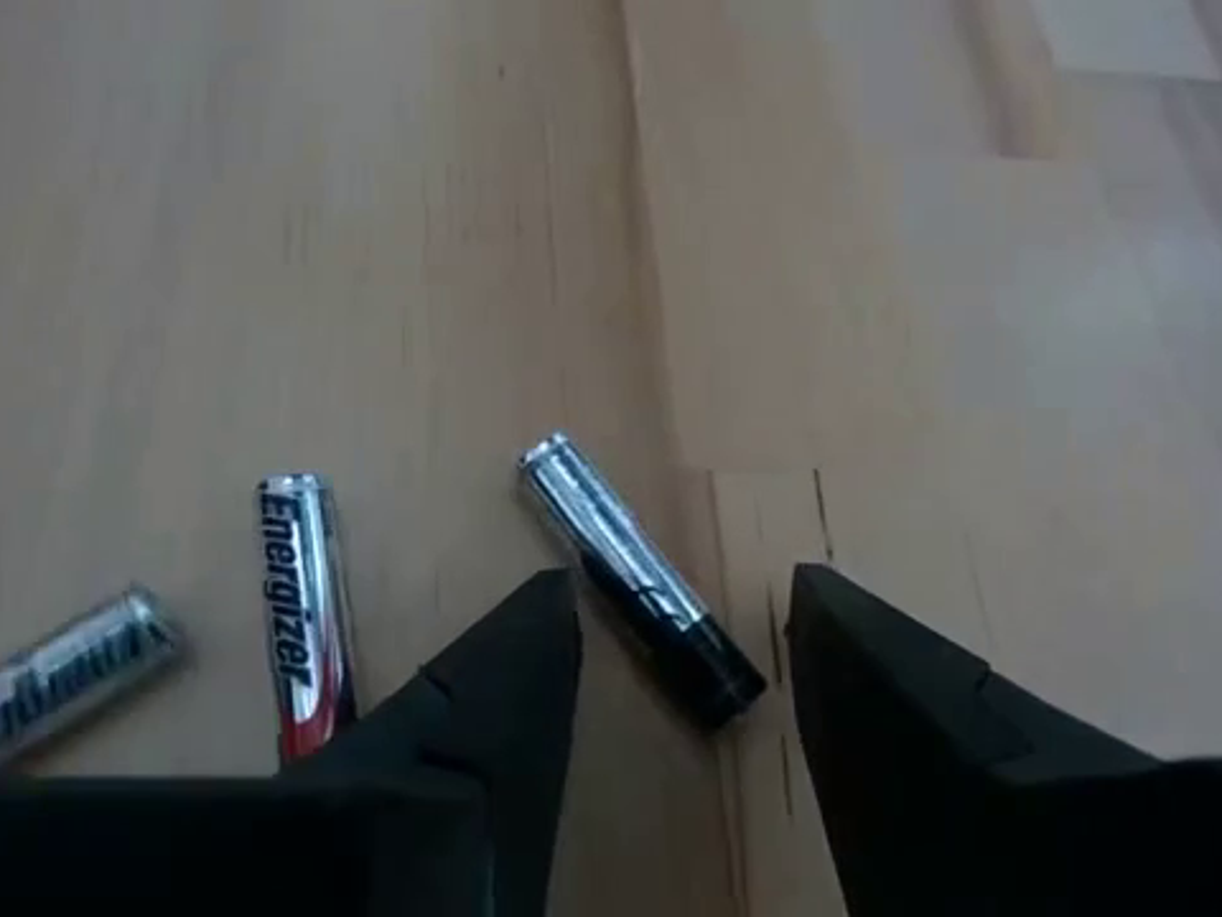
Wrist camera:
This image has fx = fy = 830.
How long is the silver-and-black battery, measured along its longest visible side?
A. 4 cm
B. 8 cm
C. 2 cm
A.

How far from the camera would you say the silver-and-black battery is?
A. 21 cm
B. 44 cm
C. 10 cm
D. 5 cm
C.

